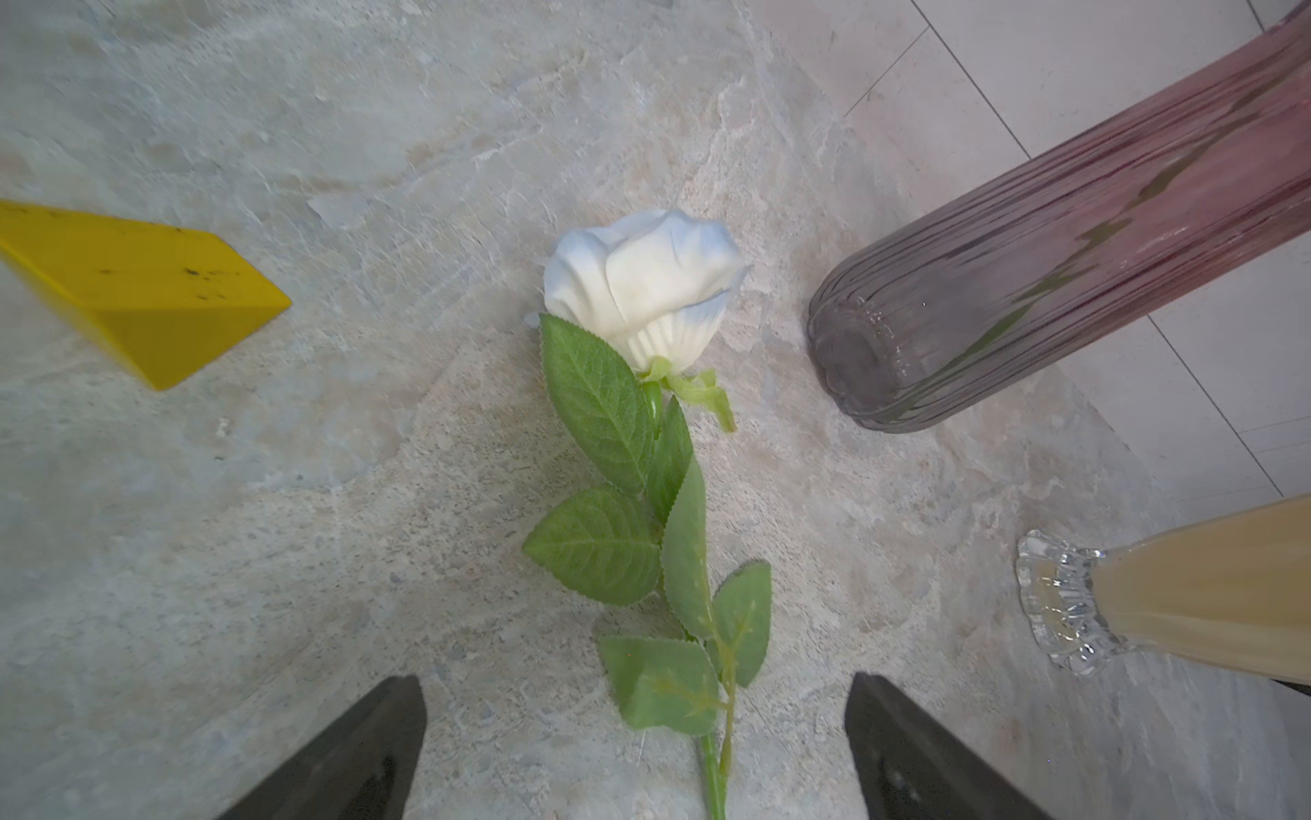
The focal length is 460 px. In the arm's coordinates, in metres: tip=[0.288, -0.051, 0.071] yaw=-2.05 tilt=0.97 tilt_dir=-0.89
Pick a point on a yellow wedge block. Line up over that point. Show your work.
Yellow wedge block: at (157, 292)
Going straight down, the gripper lands at: (539, 668)
Error right in the picture ≈ -0.105 m
Error up in the picture ≈ 0.077 m
Picture right, in the arm's axes = (cos(yaw), sin(yaw)) = (cos(-2.05), sin(-2.05)) = (-0.461, -0.887)
Picture up, in the arm's axes = (-sin(yaw), cos(yaw)) = (0.887, -0.461)
Move = error right · picture right + error up · picture up = -0.105 · (-0.461, -0.887) + 0.077 · (0.887, -0.461) = (0.117, 0.058) m
New position = tip + move = (0.288, -0.051) + (0.117, 0.058) = (0.405, 0.007) m
Distance to move = √(0.117² + 0.058²) = 0.131 m
Lined up before the move (within 0.02 m)? 0.131 ≥ 0.02, so no
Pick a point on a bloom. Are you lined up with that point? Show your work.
Bloom: at (644, 280)
Going straight down, the gripper lands at: (539, 668)
Error right in the picture ≈ 0.008 m
Error up in the picture ≈ 0.107 m
Picture right, in the arm's axes = (cos(yaw), sin(yaw)) = (cos(-2.05), sin(-2.05)) = (-0.461, -0.887)
Picture up, in the arm's axes = (-sin(yaw), cos(yaw)) = (0.887, -0.461)
Move = error right · picture right + error up · picture up = 0.008 · (-0.461, -0.887) + 0.107 · (0.887, -0.461) = (0.091, -0.056) m
New position = tip + move = (0.288, -0.051) + (0.091, -0.056) = (0.379, -0.107) m
Distance to move = √(0.091² + (-0.056)²) = 0.107 m
Lined up (within 0.02 m)? 0.107 ≥ 0.02, so no
